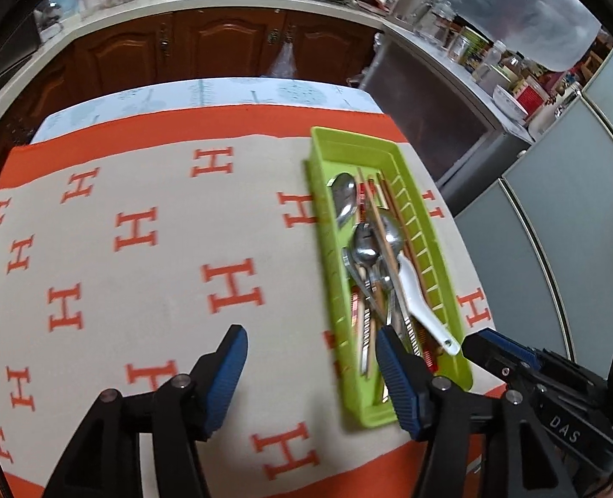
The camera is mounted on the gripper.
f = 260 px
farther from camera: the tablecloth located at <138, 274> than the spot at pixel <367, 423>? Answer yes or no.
yes

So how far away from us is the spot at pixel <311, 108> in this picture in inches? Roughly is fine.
15 inches.

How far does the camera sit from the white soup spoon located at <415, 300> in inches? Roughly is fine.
Somewhere near 10 inches.

